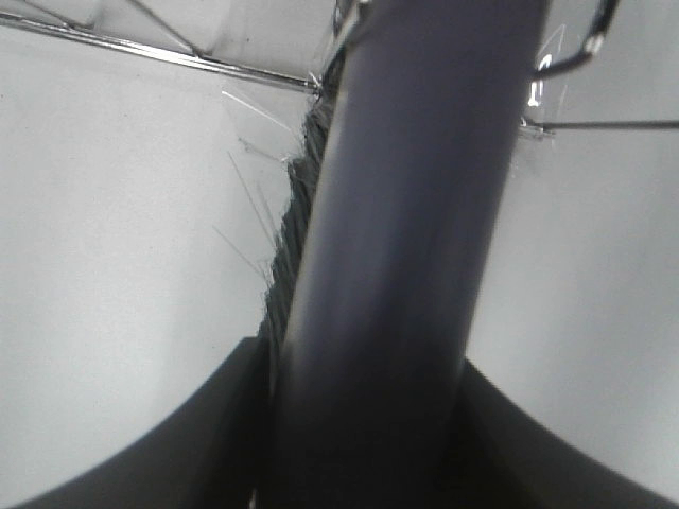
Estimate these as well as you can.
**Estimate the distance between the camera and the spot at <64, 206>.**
It's 17.6 cm away.

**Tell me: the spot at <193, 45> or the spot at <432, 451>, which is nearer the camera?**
The closer one is the spot at <432, 451>.

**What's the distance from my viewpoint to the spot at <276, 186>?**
That's 17.6 cm.

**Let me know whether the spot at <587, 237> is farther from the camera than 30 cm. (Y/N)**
N.

